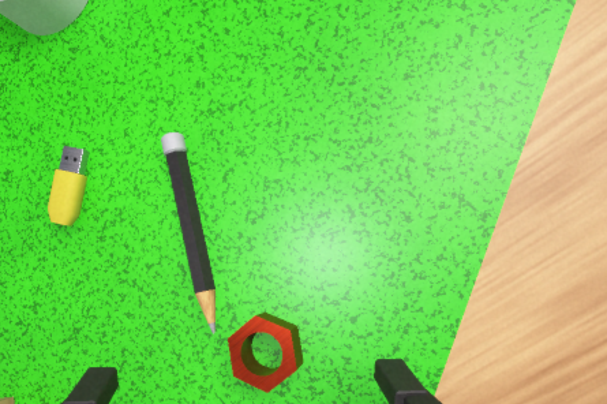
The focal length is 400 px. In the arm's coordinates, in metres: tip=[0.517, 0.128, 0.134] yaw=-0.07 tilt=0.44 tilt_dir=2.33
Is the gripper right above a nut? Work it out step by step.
Nut: at (247, 359)
Spot straight below the gripper: (276, 351)
Offset right in the image ≈ -0.010 m
Offset up in the image ≈ -0.003 m
Image right, in the arm's axes = (cos(yaw), sin(yaw)) = (cos(-0.07), sin(-0.07)) = (0.998, -0.070)
Image up, in the arm's axes = (-sin(yaw), cos(yaw)) = (0.070, 0.998)
Move = offset right × image right + offset up × image up = -0.010 × (0.998, -0.070) + (-0.003) × (0.070, 0.998) = (-0.010, -0.002) m
Target = tip + move = (0.517, 0.128) + (-0.010, -0.002) = (0.507, 0.126) m
Length of the move = √((-0.010)² + (-0.002)²) = 0.010 m
Lined up (within 0.02 m)? 0.010 < 0.02, so yes
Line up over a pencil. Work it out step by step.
Pencil: at (190, 224)
Spot straight below the gripper: (276, 351)
Offset right in the image ≈ -0.034 m
Offset up in the image ≈ 0.053 m
Image right, in the arm's axes = (cos(yaw), sin(yaw)) = (cos(-0.07), sin(-0.07)) = (0.998, -0.070)
Image up, in the arm's axes = (-sin(yaw), cos(yaw)) = (0.070, 0.998)
Move = offset right × image right + offset up × image up = -0.034 × (0.998, -0.070) + 0.053 × (0.070, 0.998) = (-0.030, 0.055) m
Target = tip + move = (0.517, 0.128) + (-0.030, 0.055) = (0.487, 0.183) m
Length of the move = √((-0.030)² + 0.055²) = 0.063 m
Already lined up (within 0.02 m)? 0.063 ≥ 0.02, so no
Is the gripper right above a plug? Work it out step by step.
Plug: at (68, 186)
Spot straight below the gripper: (276, 351)
Offset right in the image ≈ -0.096 m
Offset up in the image ≈ 0.074 m
Image right, in the arm's axes = (cos(yaw), sin(yaw)) = (cos(-0.07), sin(-0.07)) = (0.998, -0.070)
Image up, in the arm's axes = (-sin(yaw), cos(yaw)) = (0.070, 0.998)
Move = offset right × image right + offset up × image up = -0.096 × (0.998, -0.070) + 0.074 × (0.070, 0.998) = (-0.091, 0.081) m
Target = tip + move = (0.517, 0.128) + (-0.091, 0.081) = (0.426, 0.209) m
Length of the move = √((-0.091)² + 0.081²) = 0.122 m
Lined up (within 0.02 m)? 0.122 ≥ 0.02, so no
